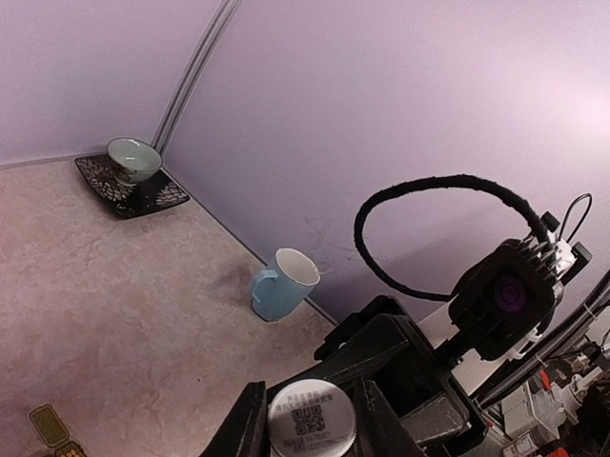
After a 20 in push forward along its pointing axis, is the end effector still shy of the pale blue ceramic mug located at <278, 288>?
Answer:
no
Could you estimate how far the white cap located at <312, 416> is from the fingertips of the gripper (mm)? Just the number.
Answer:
12
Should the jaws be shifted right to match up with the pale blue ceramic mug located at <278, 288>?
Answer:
no
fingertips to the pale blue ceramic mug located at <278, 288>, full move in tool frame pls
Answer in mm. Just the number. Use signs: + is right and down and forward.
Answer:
-41, 217, 355
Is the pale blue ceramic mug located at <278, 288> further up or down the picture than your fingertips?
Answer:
up
